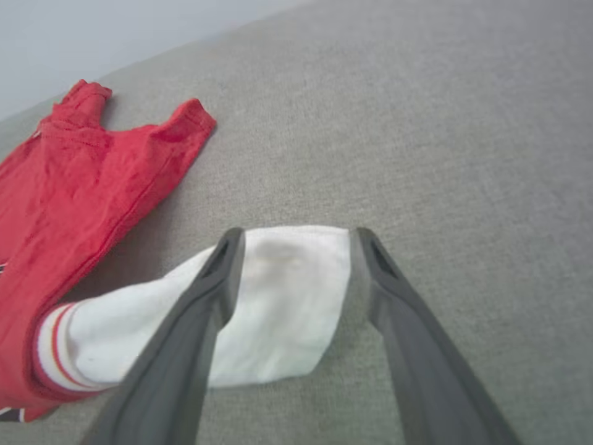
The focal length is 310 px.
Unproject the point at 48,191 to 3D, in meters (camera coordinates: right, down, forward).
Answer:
(-0.188, -0.024, 0.221)

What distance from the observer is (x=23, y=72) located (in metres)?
0.612

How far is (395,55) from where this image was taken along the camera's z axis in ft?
0.760

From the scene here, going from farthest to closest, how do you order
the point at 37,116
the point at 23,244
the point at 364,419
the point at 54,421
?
the point at 37,116 → the point at 23,244 → the point at 54,421 → the point at 364,419

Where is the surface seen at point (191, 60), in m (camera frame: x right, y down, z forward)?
(-0.119, -0.184, 0.335)

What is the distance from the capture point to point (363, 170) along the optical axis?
0.582ft

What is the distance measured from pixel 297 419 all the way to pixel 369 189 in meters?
0.119

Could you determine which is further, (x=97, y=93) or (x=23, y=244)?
(x=97, y=93)

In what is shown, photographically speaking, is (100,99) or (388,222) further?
(100,99)

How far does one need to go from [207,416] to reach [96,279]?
0.367ft

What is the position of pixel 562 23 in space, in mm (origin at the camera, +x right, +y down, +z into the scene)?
(198, -148, 210)

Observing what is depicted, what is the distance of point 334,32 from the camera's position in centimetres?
27.9

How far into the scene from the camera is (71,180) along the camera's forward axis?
22.6 cm

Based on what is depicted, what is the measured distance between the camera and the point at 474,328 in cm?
12.7

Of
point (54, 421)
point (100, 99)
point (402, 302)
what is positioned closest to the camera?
point (402, 302)

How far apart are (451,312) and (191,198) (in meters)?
0.163

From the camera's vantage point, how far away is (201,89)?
0.279 metres

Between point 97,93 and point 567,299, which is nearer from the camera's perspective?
point 567,299

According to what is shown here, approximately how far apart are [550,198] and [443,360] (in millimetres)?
130

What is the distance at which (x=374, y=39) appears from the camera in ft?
0.832

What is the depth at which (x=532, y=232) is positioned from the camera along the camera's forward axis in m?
0.139

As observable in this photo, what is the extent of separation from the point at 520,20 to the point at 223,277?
295 millimetres

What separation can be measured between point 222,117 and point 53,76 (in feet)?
2.132
